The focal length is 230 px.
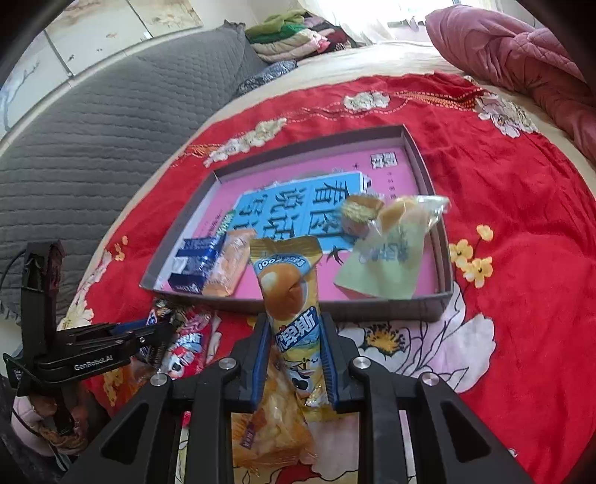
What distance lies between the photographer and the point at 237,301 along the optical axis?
0.523 feet

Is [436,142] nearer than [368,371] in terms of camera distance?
No

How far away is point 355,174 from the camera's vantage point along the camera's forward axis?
24.0 cm

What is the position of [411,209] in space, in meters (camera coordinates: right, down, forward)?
(0.072, -0.032, 0.128)

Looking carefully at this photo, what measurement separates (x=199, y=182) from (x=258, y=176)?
5.77 inches

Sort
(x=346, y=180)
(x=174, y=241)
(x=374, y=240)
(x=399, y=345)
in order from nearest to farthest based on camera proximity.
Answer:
(x=399, y=345) < (x=374, y=240) < (x=346, y=180) < (x=174, y=241)

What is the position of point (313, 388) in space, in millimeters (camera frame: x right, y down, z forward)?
(9, 65, 104)

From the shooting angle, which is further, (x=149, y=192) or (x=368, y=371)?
(x=149, y=192)

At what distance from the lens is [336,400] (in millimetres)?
63

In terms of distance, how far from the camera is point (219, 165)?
1.346ft

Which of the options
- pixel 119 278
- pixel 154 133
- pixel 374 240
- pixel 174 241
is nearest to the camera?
pixel 374 240

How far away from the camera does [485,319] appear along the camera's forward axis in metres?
0.103

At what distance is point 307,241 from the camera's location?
10.1cm

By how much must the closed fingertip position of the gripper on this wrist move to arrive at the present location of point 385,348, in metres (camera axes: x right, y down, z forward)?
(0.056, 0.019, 0.001)

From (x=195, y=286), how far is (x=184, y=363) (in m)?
0.085

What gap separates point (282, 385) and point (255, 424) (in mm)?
30

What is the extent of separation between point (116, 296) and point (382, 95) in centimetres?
60.2

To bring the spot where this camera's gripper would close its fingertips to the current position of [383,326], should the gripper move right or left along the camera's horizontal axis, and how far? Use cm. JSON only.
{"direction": "right", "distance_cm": 5.6}

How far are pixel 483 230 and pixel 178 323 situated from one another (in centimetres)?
28.8

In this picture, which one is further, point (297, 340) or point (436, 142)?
point (436, 142)

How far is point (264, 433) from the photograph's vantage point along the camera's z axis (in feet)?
0.333

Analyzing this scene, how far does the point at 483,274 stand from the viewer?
12.3 cm

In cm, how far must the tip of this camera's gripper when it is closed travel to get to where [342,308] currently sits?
2.9

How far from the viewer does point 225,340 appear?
178 mm

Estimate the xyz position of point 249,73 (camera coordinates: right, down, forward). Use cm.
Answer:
(-30.5, -124.5, 111.7)

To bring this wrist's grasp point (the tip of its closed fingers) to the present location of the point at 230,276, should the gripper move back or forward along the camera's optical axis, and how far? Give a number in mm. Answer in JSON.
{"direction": "forward", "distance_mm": 69}

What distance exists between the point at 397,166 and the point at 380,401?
0.238 m
